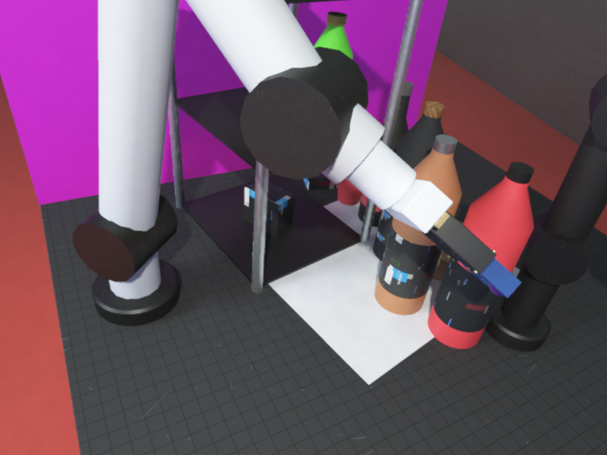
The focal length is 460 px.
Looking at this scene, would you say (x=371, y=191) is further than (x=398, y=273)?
No

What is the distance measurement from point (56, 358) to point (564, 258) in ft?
4.700

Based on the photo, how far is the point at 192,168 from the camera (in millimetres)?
1240

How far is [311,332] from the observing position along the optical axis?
0.748 metres

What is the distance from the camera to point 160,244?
698 mm

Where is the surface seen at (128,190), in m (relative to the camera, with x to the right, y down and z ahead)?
(-0.224, -0.047, 0.597)

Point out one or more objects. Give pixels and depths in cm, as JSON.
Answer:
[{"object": "bottle", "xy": [411, 246], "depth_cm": 71.0}, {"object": "box", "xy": [274, 211], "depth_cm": 89.0}]

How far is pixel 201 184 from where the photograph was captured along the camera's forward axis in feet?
3.502

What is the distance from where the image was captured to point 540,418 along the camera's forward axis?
0.662 metres

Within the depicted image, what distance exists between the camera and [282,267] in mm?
856

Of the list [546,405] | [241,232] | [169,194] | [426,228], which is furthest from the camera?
[169,194]

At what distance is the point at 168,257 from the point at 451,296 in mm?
502

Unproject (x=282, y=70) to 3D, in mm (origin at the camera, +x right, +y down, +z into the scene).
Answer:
(-19, -145, 427)

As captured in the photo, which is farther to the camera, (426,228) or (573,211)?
(573,211)

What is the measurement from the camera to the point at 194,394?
64.3 cm

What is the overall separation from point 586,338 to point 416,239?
0.371 m

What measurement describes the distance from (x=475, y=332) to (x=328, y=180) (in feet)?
1.631

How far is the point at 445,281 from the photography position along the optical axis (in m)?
0.720
